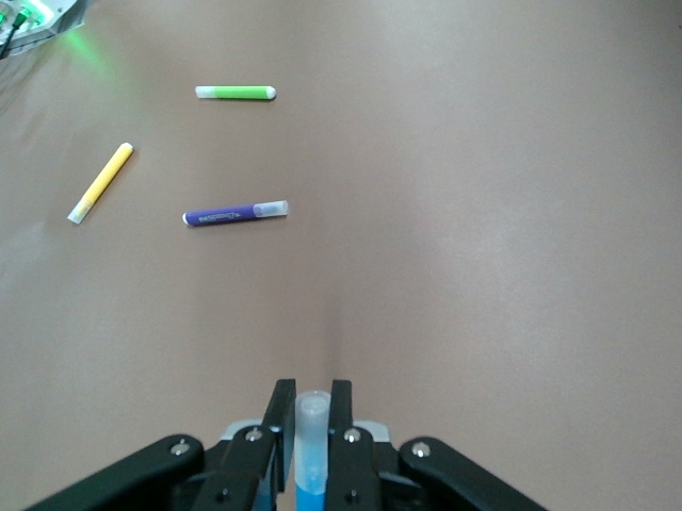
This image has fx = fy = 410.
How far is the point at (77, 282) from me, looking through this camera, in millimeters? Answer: About 509 millimeters
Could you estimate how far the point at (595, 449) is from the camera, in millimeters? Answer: About 273 millimeters
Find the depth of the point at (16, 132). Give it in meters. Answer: About 0.727 meters
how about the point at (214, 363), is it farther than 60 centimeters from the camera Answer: No
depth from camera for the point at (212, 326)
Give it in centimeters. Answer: About 41.4 centimeters
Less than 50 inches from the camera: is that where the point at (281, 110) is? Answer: Yes
